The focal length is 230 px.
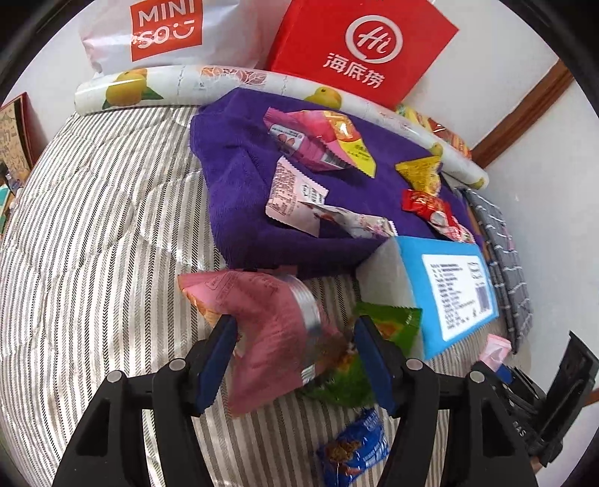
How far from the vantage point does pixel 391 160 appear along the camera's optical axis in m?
0.30

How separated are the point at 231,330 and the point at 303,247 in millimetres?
66

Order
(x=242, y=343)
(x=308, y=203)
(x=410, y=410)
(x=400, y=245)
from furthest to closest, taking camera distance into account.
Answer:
(x=308, y=203) → (x=400, y=245) → (x=242, y=343) → (x=410, y=410)

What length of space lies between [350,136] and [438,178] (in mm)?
177

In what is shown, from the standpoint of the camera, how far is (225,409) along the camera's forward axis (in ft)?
0.38

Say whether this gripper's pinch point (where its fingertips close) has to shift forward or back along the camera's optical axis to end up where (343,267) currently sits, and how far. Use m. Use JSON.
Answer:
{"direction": "forward", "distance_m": 0.044}

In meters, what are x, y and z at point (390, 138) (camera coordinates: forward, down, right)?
(0.295, -0.188, 0.146)

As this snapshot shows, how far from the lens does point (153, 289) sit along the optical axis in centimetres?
13.0

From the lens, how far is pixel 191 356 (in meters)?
0.08

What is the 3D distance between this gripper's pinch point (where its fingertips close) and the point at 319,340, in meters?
0.02

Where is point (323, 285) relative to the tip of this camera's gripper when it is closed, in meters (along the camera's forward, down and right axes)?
(0.046, -0.016, 0.022)

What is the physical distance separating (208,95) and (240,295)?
0.24 m

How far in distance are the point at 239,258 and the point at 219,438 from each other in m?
0.11

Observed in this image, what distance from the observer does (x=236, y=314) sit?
0.11m

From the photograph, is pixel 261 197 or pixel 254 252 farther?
pixel 261 197

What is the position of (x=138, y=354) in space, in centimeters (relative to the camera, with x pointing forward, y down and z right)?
(11.0, 5.8, -9.7)

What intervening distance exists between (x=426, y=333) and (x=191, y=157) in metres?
0.24

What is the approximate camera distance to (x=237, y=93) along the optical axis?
0.19m

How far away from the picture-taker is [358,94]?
0.934 feet

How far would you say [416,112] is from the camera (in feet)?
1.22

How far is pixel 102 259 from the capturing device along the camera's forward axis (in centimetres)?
12.3

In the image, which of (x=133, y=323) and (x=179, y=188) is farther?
(x=179, y=188)

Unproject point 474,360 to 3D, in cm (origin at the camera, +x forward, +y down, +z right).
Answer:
(21.0, 12.9, 23.2)

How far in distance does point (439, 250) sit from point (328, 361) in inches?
4.80

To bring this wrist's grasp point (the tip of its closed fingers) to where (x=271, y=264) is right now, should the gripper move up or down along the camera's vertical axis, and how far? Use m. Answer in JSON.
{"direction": "up", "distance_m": 0.033}

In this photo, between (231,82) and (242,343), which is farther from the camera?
(231,82)

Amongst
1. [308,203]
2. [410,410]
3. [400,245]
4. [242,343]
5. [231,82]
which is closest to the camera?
[410,410]
